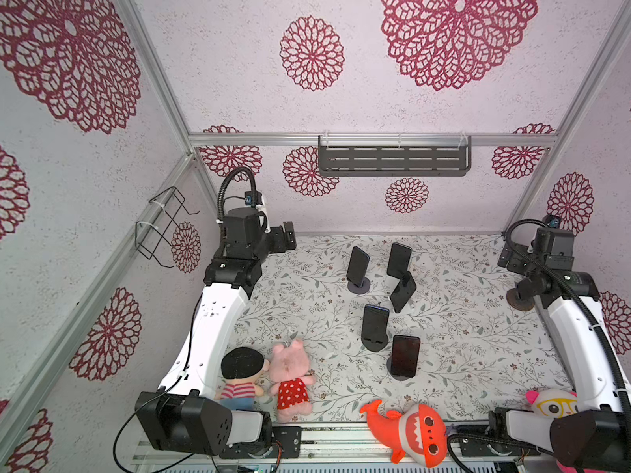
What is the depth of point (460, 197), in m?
1.16
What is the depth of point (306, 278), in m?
1.09
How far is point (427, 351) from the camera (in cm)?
91.7
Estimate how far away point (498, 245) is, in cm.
121.0
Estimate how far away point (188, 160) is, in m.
0.94
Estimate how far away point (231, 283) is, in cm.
50.2
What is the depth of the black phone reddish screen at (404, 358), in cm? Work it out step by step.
Physical size ≈ 7.9 cm
Endpoints: (390, 354), (419, 361)
Size in pixels = √((419 - 390)² + (361 - 354)²) = 30 px
Focal length ≈ 290 px
Distance from the camera = focal length · physical size / size in pixels = 290 · 7.9 / 30 = 76.4 cm
